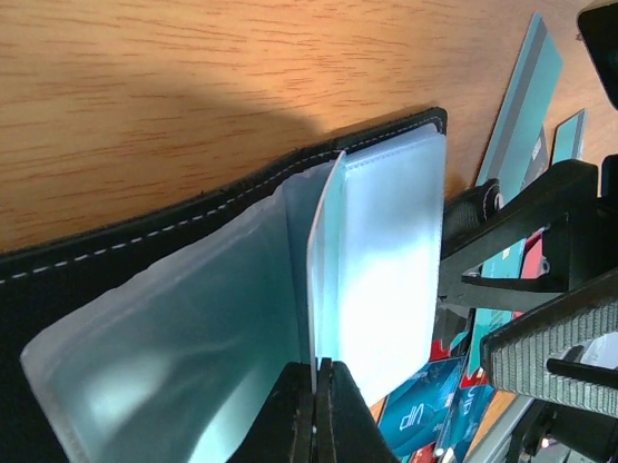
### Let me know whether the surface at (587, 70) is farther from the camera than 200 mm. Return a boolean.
true

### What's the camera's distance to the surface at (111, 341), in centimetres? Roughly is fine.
8 cm

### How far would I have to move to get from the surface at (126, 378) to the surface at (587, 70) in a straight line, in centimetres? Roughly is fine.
30 cm

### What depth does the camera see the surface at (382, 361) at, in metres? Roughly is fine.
0.15 m

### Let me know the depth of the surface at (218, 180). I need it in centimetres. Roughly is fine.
10 cm

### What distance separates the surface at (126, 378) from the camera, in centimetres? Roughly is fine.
8 cm

